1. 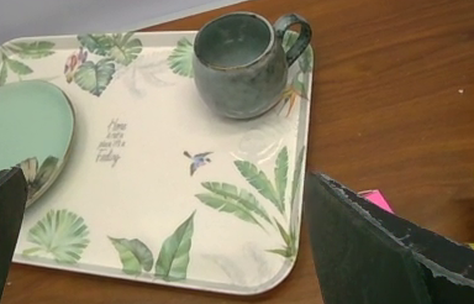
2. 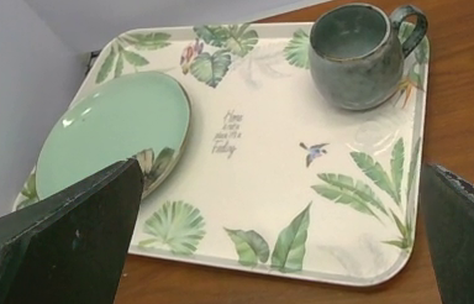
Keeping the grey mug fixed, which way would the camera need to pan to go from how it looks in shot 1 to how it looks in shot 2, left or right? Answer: left
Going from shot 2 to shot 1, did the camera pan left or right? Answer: right
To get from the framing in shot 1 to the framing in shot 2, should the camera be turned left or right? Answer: left
